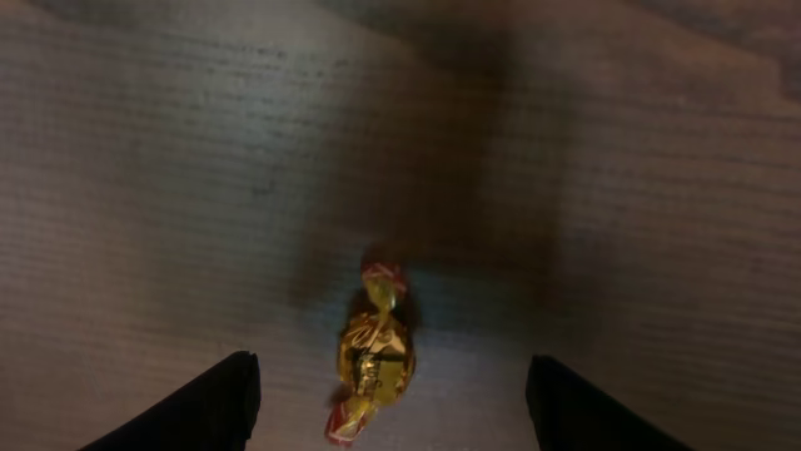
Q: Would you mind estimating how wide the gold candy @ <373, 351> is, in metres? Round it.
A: 0.02 metres
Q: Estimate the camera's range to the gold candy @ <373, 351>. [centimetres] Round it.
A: 11 centimetres
